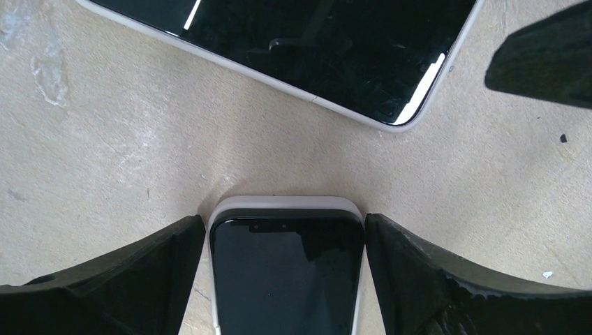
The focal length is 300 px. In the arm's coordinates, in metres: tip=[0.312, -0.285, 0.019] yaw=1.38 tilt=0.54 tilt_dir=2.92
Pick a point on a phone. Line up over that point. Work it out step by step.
Phone: pixel (286, 279)
Spot straight below the gripper: (284, 220)
Offset right in the picture ≈ 0.001 m
Offset up in the picture ≈ -0.027 m
Picture right, in the arm's axes = (cos(yaw), sin(yaw)) = (cos(1.38), sin(1.38)) = (0.190, 0.982)
Picture up, in the arm's axes = (-sin(yaw), cos(yaw)) = (-0.982, 0.190)
Move = offset right × picture right + offset up × picture up = 0.001 × (0.190, 0.982) + (-0.027) × (-0.982, 0.190) = (0.027, -0.004) m
New position = tip + move = (0.312, -0.285) + (0.027, -0.004) = (0.339, -0.289) m
Length of the move = √(0.027² + (-0.004)²) = 0.027 m
Already lined up (within 0.02 m)? 0.027 ≥ 0.02, so no
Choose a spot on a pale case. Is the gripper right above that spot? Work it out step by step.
Pale case: pixel (286, 204)
Spot straight below the gripper: (284, 220)
Offset right in the picture ≈ 0.001 m
Offset up in the picture ≈ 0.010 m
Picture right, in the arm's axes = (cos(yaw), sin(yaw)) = (cos(1.38), sin(1.38)) = (0.190, 0.982)
Picture up, in the arm's axes = (-sin(yaw), cos(yaw)) = (-0.982, 0.190)
Move = offset right × picture right + offset up × picture up = 0.001 × (0.190, 0.982) + 0.010 × (-0.982, 0.190) = (-0.010, 0.003) m
New position = tip + move = (0.312, -0.285) + (-0.010, 0.003) = (0.302, -0.282) m
Length of the move = √((-0.010)² + 0.003²) = 0.010 m
Lined up (within 0.02 m)? 0.010 < 0.02, so yes
